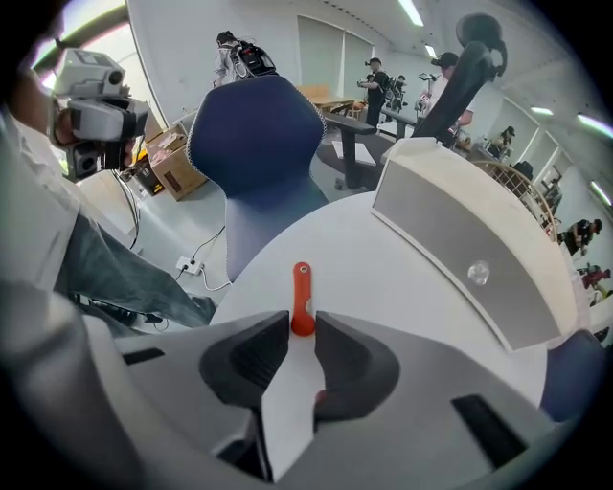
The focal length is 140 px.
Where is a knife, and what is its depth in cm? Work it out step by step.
Location: (302, 291)
Edge pixels: (303, 262), (303, 336)
Size in pixels = 336 - 262 = 74 px
Actual size ≈ 6.5 cm
Depth = focal length * actual size / size in pixels = 140 * 6.5 / 74 = 12.3 cm
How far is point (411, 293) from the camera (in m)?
0.110
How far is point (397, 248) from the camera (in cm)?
13.5
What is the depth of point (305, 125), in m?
0.403
